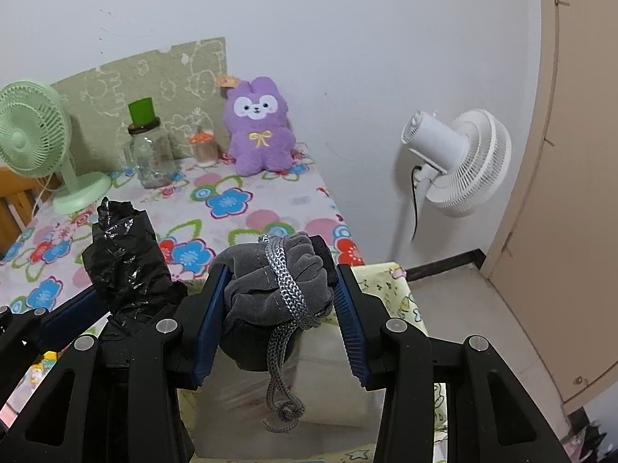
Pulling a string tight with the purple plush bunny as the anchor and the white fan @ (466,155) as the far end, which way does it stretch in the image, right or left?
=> Right.
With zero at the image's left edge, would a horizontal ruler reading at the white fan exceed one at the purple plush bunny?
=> Yes.
